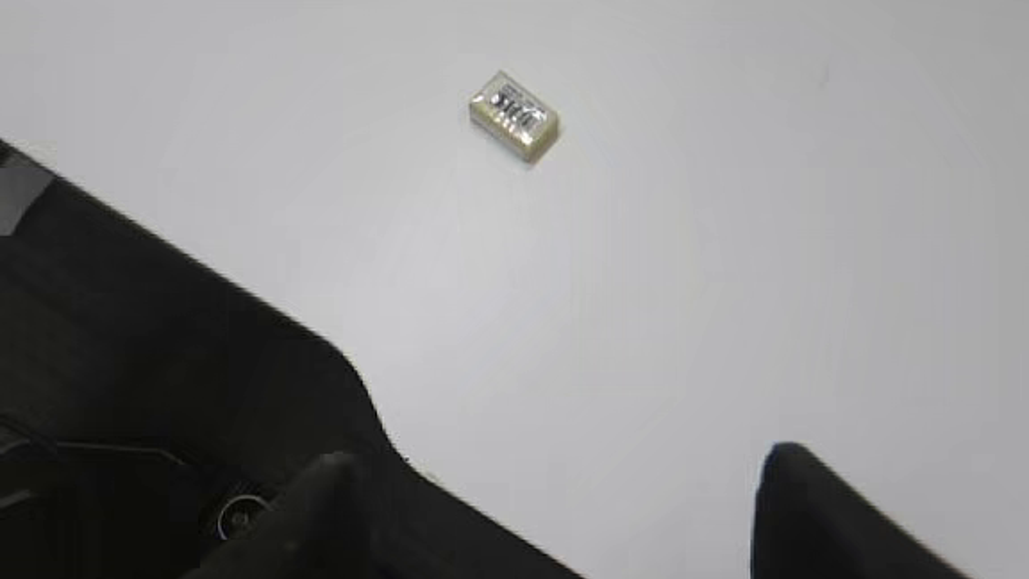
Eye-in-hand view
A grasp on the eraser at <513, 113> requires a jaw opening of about 2 cm.
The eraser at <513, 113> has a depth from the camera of 35 cm.
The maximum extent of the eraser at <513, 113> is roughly 3 cm.
